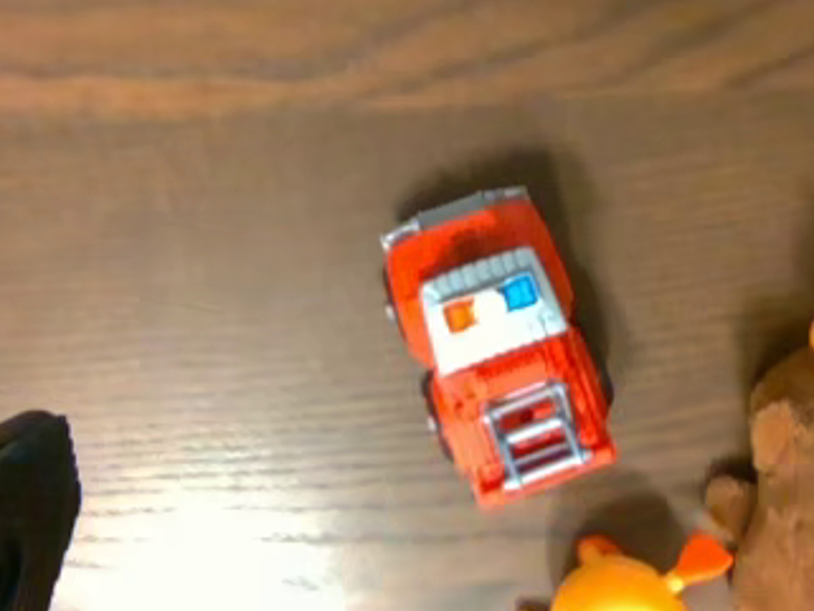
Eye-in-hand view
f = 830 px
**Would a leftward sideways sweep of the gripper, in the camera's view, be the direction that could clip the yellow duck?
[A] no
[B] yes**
[A]

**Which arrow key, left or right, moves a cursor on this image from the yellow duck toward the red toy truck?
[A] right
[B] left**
[B]

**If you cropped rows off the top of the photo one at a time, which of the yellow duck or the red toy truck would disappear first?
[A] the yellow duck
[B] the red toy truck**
[B]

